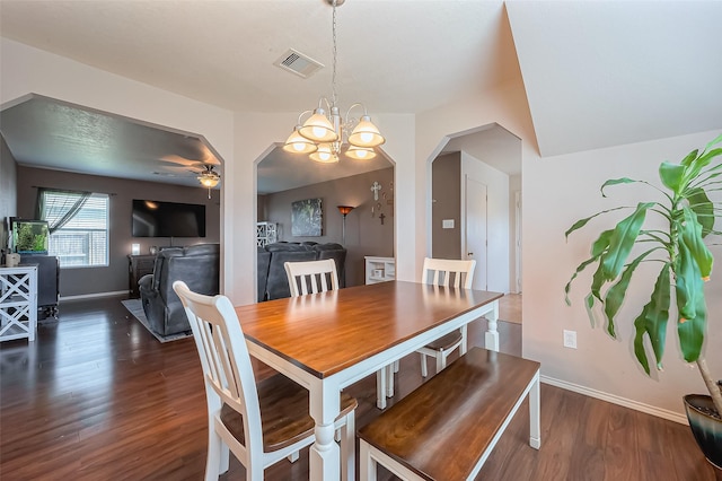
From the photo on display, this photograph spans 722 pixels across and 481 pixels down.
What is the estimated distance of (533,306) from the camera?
228 cm

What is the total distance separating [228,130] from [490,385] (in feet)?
10.8

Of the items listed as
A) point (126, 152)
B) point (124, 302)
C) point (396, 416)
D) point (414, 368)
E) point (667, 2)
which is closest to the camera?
point (396, 416)

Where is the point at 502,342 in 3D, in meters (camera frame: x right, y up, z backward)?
(1.49, -1.08, -3.01)

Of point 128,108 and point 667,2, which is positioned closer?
point 667,2

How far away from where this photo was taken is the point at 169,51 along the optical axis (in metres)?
2.05

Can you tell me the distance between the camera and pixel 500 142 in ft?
12.5

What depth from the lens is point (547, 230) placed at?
220 centimetres

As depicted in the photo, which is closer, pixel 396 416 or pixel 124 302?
pixel 396 416

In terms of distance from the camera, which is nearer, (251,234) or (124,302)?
(251,234)

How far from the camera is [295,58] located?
2088 mm

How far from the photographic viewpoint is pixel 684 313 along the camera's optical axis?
3.50 feet

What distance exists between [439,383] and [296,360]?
81cm

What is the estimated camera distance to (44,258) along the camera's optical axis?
151 inches

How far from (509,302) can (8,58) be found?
243 inches

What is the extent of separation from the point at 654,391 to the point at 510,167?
163 inches

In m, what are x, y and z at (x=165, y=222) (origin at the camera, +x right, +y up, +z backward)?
(-4.39, 0.39, -6.41)

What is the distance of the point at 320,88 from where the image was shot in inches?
99.8

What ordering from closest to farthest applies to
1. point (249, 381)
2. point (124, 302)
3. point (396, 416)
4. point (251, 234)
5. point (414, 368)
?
point (249, 381)
point (396, 416)
point (414, 368)
point (251, 234)
point (124, 302)

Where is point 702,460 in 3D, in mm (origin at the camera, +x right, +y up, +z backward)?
(1717, -1104, -1437)

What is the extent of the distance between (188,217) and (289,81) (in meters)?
5.62

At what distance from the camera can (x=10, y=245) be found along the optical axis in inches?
153

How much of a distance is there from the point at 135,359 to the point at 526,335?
3.43m
